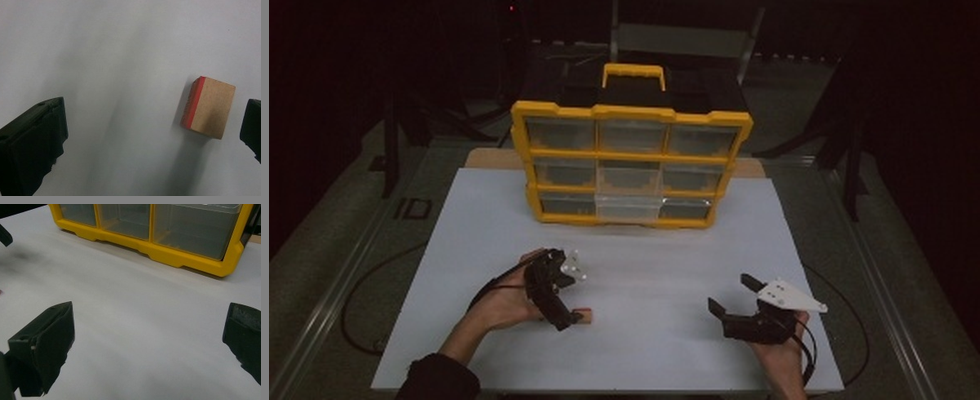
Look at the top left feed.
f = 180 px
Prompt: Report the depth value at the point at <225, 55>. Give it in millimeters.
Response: Close to 125 mm.

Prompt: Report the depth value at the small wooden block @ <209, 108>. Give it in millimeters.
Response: Close to 108 mm.

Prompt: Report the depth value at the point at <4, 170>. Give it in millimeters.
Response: Close to 57 mm.

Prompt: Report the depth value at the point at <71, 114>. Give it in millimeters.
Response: Close to 130 mm.

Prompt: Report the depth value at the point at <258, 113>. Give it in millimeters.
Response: Close to 76 mm.

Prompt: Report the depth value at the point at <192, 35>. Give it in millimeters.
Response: Close to 129 mm.

